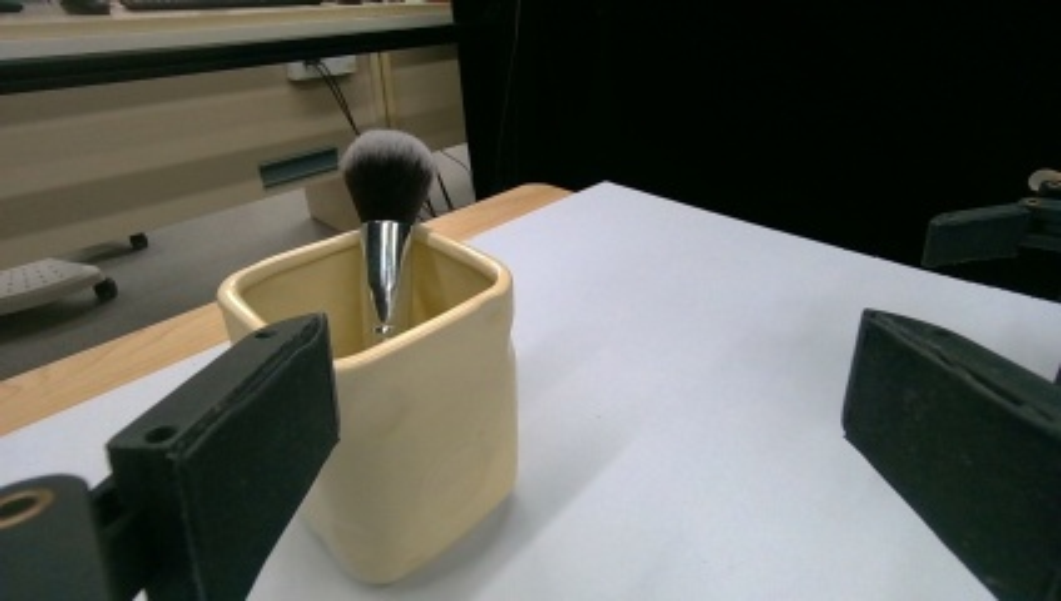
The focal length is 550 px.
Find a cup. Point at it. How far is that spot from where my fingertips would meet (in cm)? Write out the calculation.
Where the fingertips would meet: pixel (577, 335), depth ≈ 11.4 cm
Cup: pixel (389, 401), depth ≈ 15.8 cm
Ahead = object depth - fingertip depth = 15.8 - 11.4 = 4.4 cm
Right of the fingertips ≈ -5.1 cm
Down from the fingertips ≈ 2.2 cm
Straight-line distance = sqrt(ahead^2 + right^2 + down^2) = sqrt(4.4^2 + (-5.1)^2 + 2.2^2) = 7.1 cm
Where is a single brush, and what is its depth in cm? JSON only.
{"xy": [386, 214], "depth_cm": 20.7}
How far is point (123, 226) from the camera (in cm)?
119.0
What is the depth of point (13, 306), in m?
1.382
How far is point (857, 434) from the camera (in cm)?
8.9
